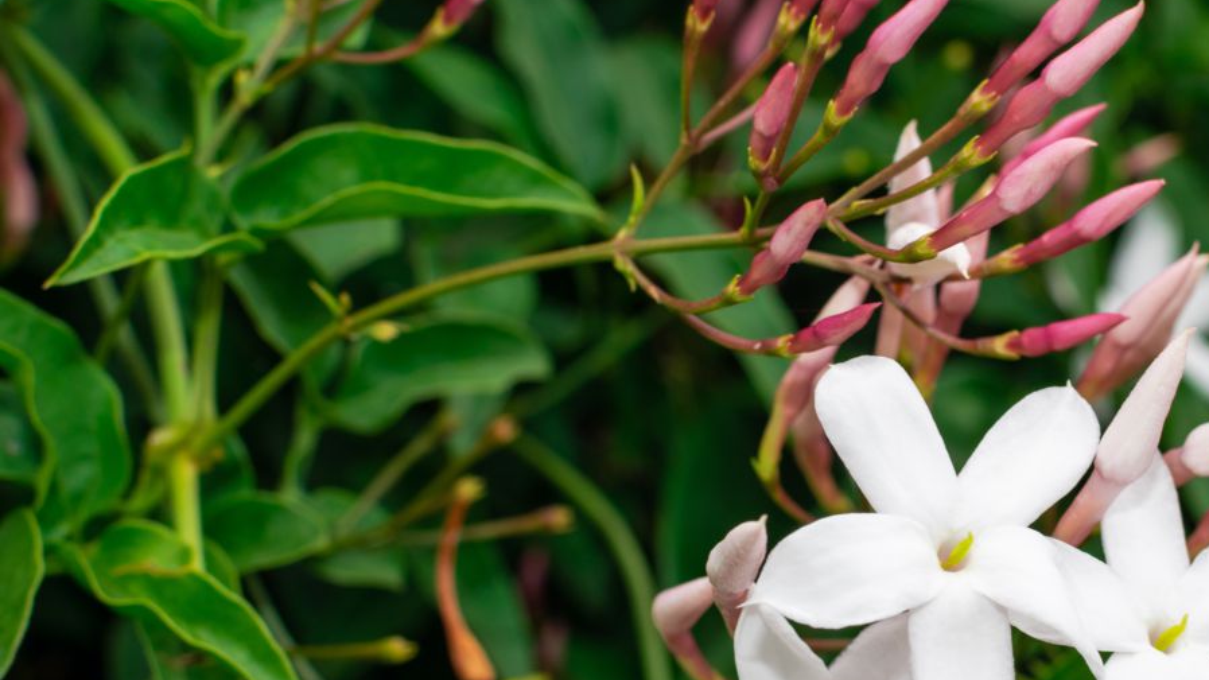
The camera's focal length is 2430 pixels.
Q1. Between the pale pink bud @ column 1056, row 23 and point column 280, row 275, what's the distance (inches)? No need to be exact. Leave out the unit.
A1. 2

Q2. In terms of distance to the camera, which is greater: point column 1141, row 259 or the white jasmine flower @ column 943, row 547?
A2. point column 1141, row 259

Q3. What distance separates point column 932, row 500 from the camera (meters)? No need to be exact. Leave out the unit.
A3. 0.14

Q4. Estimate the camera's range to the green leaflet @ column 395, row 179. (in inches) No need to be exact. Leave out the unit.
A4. 6

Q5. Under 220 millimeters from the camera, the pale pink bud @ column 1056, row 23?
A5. Yes.

